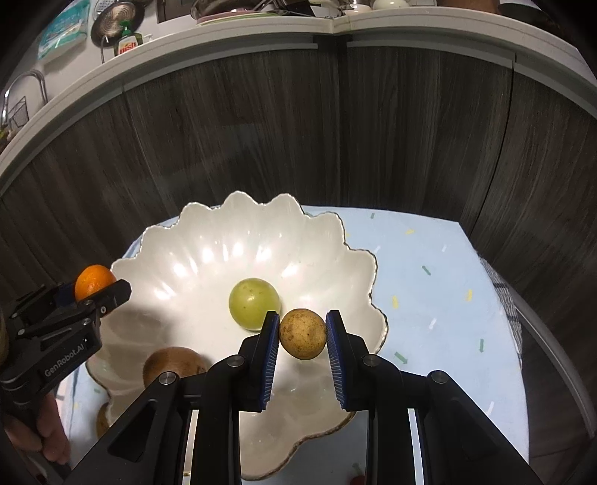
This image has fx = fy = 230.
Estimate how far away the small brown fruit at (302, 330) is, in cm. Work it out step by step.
Actual size ≈ 2.6 cm
Edge pixels: (302, 308), (302, 360)
Size in the image = 360 - 308 = 52 px
Distance from the camera = focal length · actual size / size in the image = 230 · 2.6 / 52 = 11.5 cm
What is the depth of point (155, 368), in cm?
13.9
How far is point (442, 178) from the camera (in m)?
0.320
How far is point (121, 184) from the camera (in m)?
0.333
